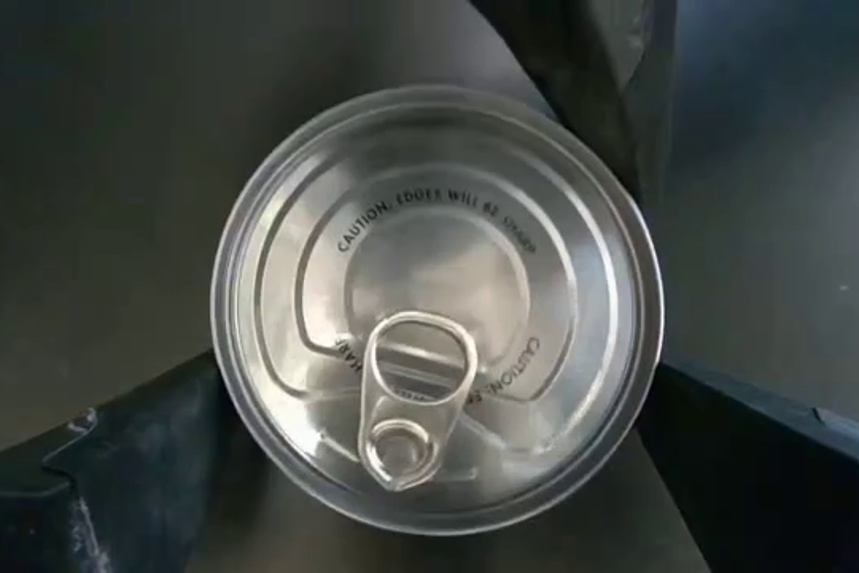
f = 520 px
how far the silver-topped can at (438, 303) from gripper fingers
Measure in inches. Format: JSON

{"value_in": 0.8}

